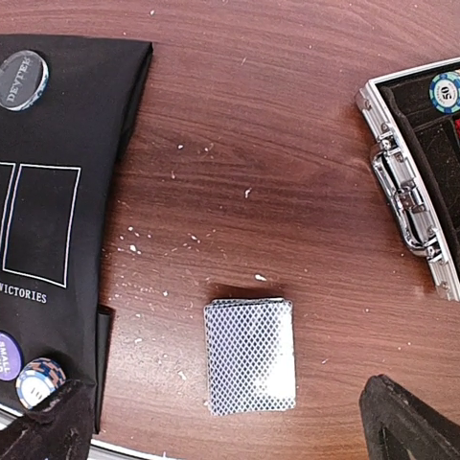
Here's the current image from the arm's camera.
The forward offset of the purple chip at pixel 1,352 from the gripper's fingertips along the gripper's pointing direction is 11 cm.
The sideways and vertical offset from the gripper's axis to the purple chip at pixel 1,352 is 20 cm to the left and 11 cm down.
